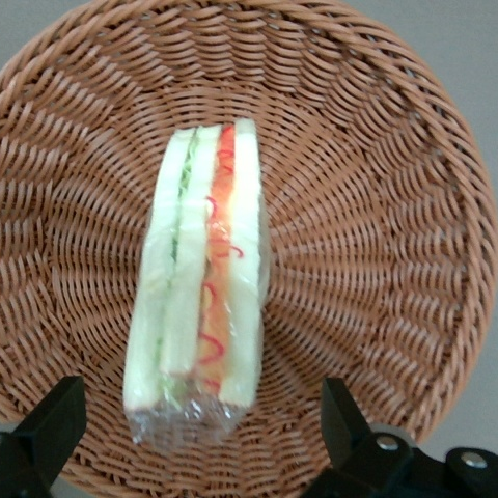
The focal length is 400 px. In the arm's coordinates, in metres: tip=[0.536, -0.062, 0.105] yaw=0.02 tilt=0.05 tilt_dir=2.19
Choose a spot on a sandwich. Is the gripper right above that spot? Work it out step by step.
Sandwich: pixel (201, 259)
Spot straight below the gripper: (206, 383)
Gap right in the picture ≈ -0.001 m
Gap up in the picture ≈ 0.050 m
Picture right, in the arm's axes = (cos(yaw), sin(yaw)) = (cos(0.02), sin(0.02)) = (1.000, 0.020)
Picture up, in the arm's axes = (-sin(yaw), cos(yaw)) = (-0.020, 1.000)
Move = gap right · picture right + gap up · picture up = -0.001 · (1.000, 0.020) + 0.050 · (-0.020, 1.000) = (-0.002, 0.050) m
Goal = tip + move = (0.536, -0.062) + (-0.002, 0.050) = (0.534, -0.012) m
Distance to move = √((-0.002)² + 0.050²) = 0.050 m
Lined up (within 0.02 m)? 0.050 ≥ 0.02, so no
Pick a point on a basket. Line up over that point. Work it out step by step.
Basket: pixel (399, 238)
Spot straight below the gripper: (206, 383)
Gap right in the picture ≈ 0.109 m
Gap up in the picture ≈ 0.051 m
Picture right, in the arm's axes = (cos(yaw), sin(yaw)) = (cos(0.02), sin(0.02)) = (1.000, 0.020)
Picture up, in the arm's axes = (-sin(yaw), cos(yaw)) = (-0.020, 1.000)
Move = gap right · picture right + gap up · picture up = 0.109 · (1.000, 0.020) + 0.051 · (-0.020, 1.000) = (0.108, 0.053) m
Goal = tip + move = (0.536, -0.062) + (0.108, 0.053) = (0.644, -0.009) m
Distance to move = √(0.108² + 0.053²) = 0.120 m
Lined up to begin with (within 0.02 m)? 0.120 ≥ 0.02, so no
